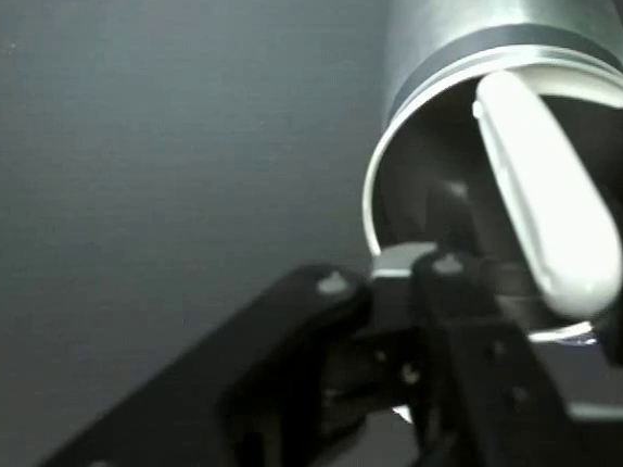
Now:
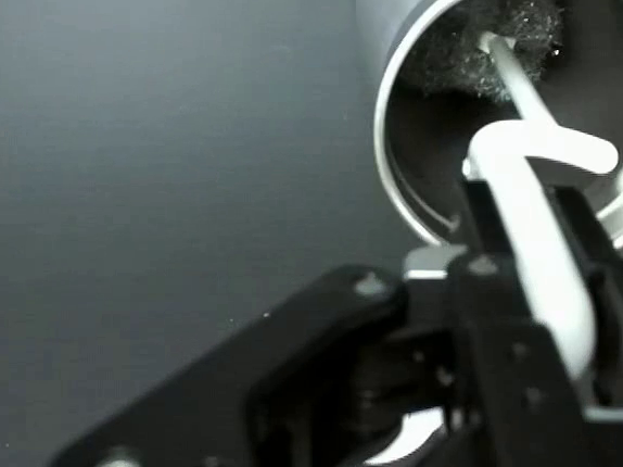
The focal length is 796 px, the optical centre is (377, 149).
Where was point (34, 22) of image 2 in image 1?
[114, 53]
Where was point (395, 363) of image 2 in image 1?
on the gripper
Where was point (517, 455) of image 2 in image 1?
on the gripper
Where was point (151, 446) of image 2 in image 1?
on the gripper
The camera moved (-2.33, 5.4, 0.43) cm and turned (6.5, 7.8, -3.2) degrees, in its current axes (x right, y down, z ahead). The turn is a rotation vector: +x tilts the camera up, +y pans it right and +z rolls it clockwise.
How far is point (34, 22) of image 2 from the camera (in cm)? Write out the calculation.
Match in image 1: (114, 53)
Lens distortion: small
Without the rotation = (114, 53) rotated by (-6.5, -7.8, 3.2) degrees = (-6, 123)
Parallax in y = 123 - 22 = 101 px
Pixels from centre = 123 - 149 = -26 px
Depth = (focal length * move down - pixels from centre * move ahead) / parallax = (796 * 5.4 - (-26) * 0.43) / 101 = (4298.4 - (-11.18)) / 101 = 4309.58 / 101 = 42.7 cm
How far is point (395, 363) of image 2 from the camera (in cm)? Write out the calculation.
Match in image 1: it moves with the camera, so can't triangulate
Depth: about 12.0 cm
